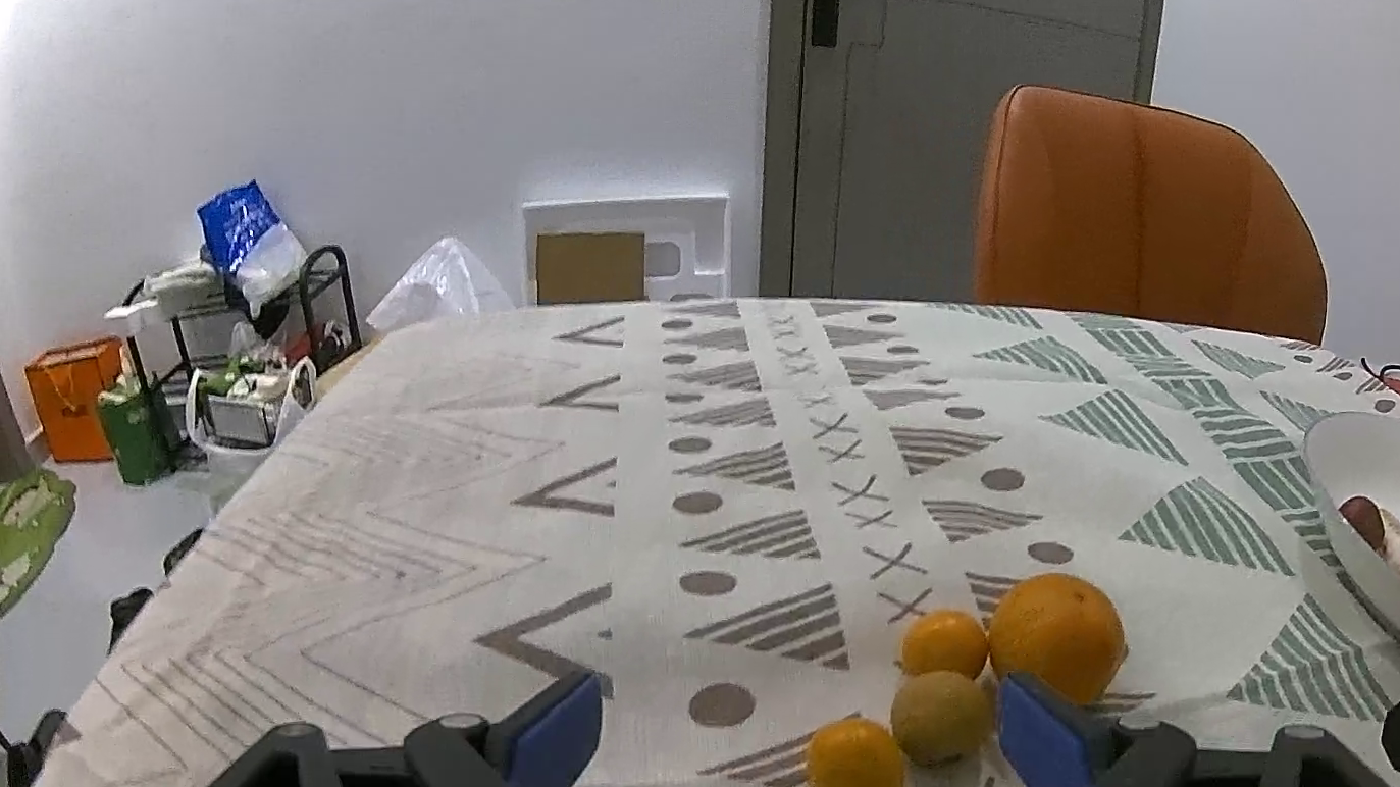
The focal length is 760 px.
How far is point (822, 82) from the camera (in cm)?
144.5
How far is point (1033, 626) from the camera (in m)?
0.20
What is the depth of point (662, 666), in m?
0.22
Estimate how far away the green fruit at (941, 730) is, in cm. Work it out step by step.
True span ≈ 2.6 cm
Edge pixels: (941, 671), (941, 765)
Span in the image = 765 - 671 = 94 px
Depth = focal length · true span / span in the image = 760 · 2.6 / 94 = 21.0 cm
